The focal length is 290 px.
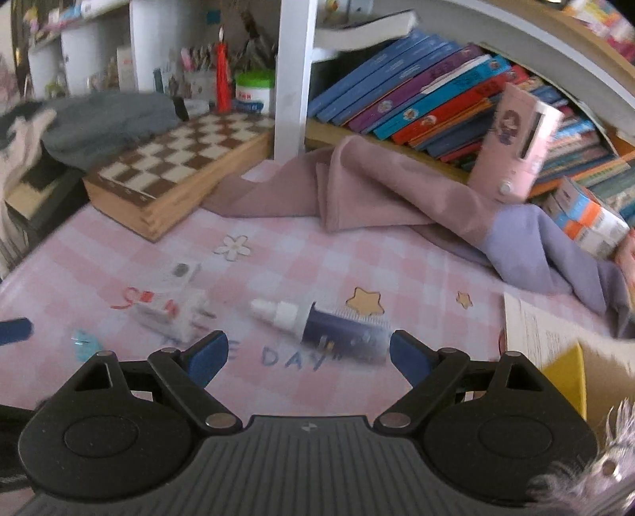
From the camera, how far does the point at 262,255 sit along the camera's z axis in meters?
0.30

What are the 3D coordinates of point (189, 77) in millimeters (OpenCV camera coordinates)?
(-264, -421, 533)

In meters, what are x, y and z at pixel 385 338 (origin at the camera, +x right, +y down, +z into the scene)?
(0.058, 0.055, 0.208)

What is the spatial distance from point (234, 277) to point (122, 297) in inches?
4.48

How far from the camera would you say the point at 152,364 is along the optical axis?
0.251ft

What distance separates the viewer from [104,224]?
0.31m

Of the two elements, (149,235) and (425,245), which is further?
(425,245)

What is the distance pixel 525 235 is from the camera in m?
0.28

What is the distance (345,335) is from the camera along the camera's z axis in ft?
0.69

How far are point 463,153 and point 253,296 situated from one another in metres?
0.36

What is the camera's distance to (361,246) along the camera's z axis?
1.038 ft

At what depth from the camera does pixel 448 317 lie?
262 mm

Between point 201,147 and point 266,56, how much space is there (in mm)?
300

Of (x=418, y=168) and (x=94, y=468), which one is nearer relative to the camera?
(x=94, y=468)

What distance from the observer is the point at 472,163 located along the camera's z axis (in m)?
0.38

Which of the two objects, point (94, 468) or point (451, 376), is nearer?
point (94, 468)

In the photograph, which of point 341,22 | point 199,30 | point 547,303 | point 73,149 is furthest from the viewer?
point 199,30

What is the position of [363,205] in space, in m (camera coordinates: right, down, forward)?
(0.063, -0.064, 0.317)

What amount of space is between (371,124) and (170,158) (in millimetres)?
296

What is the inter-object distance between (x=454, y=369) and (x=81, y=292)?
0.32m

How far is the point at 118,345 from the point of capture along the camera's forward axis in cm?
21.0

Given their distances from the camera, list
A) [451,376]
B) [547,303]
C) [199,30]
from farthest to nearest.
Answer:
[199,30] → [547,303] → [451,376]

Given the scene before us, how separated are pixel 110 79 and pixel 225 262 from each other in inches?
33.35
